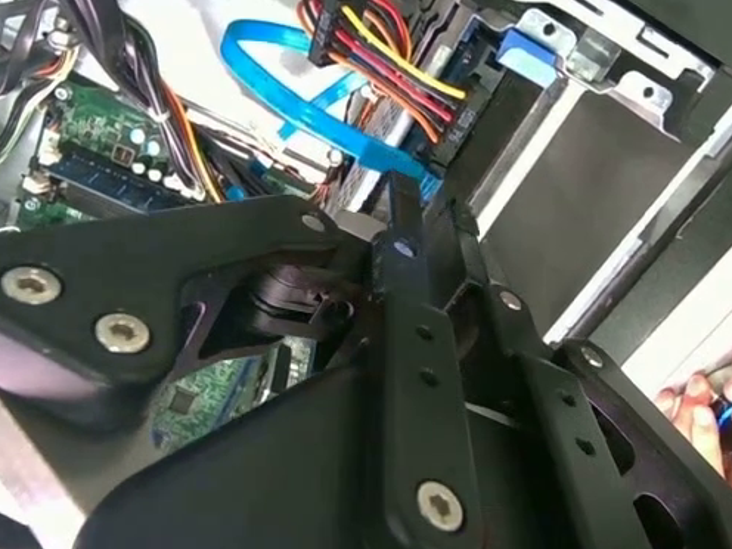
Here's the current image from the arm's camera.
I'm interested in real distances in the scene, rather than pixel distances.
* **the point at 450,62 distance from the point at 421,331:** 4.3 inches
* **lens-to-point at 377,529 distance:** 2.5 inches
* **more distant of the point at 450,62 / the point at 421,331:** the point at 450,62
* **depth order the point at 439,540 vs the point at 534,115 - farther:** the point at 534,115
* **depth reading for the point at 498,338:** 4.5 inches
* **the point at 555,356 z-depth:** 4.9 inches
* **Distance (the point at 534,115, the point at 377,529):** 5.7 inches
